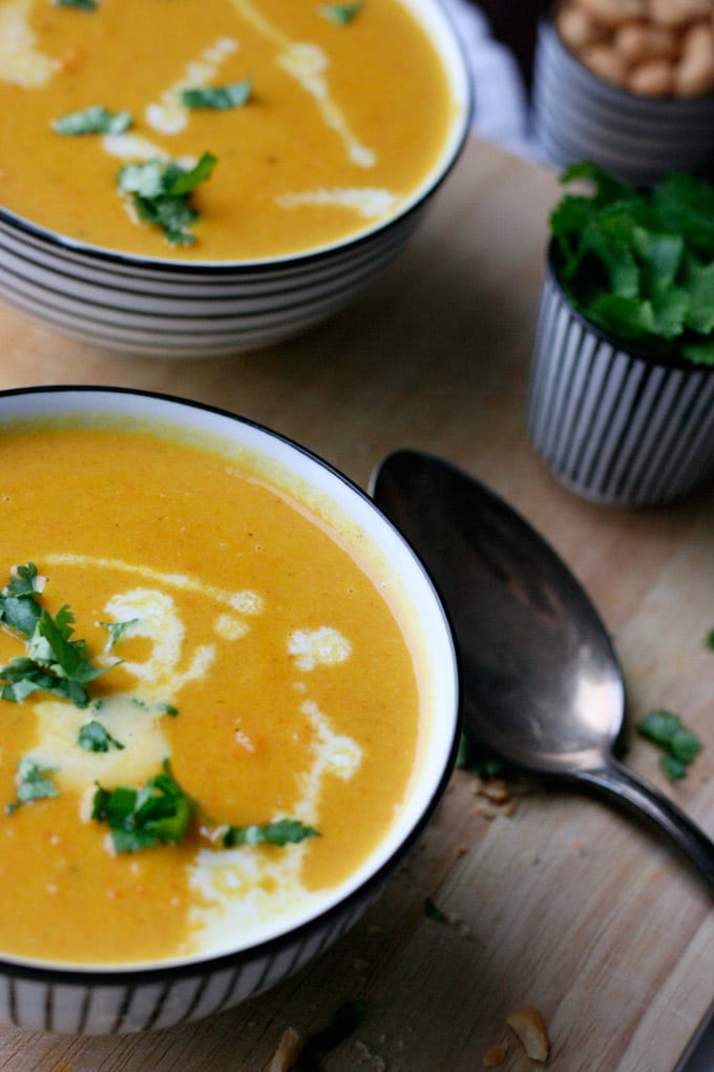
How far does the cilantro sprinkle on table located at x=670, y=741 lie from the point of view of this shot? 41.9 cm
